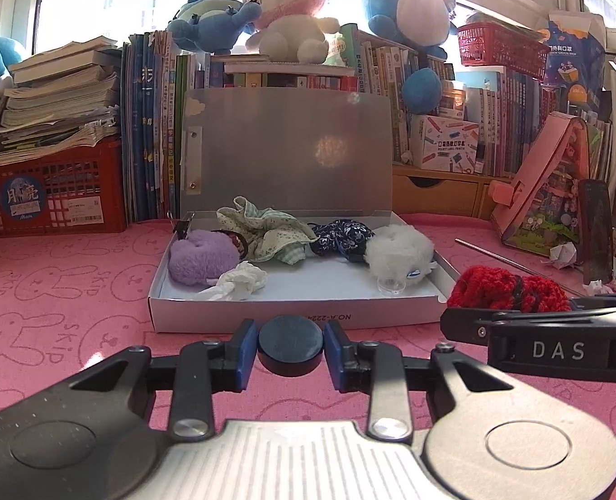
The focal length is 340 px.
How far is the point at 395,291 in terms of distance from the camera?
0.351 meters

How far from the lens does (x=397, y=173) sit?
539 millimetres

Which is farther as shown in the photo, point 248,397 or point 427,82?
point 427,82

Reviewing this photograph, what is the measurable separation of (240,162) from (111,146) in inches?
7.46

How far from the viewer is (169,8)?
1.718ft

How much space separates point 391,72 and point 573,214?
15.93 inches

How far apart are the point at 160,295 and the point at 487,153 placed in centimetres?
59.8

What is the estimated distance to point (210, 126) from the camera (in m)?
0.448

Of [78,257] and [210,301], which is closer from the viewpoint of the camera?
[210,301]

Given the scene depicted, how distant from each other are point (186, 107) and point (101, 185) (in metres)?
0.168

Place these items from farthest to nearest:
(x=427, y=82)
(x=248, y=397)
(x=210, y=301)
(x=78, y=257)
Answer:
1. (x=427, y=82)
2. (x=78, y=257)
3. (x=210, y=301)
4. (x=248, y=397)

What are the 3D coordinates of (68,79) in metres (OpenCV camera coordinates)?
(-0.333, -0.242, 0.342)

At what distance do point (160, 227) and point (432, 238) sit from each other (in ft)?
1.364

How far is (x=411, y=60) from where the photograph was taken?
1.711 feet

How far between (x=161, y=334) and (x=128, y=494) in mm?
244

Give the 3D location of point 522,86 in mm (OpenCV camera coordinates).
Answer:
(455, -340, 544)

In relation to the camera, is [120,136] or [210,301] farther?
[120,136]

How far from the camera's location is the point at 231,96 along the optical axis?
1.470 feet

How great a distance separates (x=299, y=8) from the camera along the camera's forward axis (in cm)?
47.5

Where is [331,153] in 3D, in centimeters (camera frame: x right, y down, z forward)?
(3.5, -14.3, 48.5)

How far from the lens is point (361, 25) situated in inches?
19.70

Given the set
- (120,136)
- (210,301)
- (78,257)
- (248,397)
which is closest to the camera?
(248,397)

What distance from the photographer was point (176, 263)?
0.318 meters
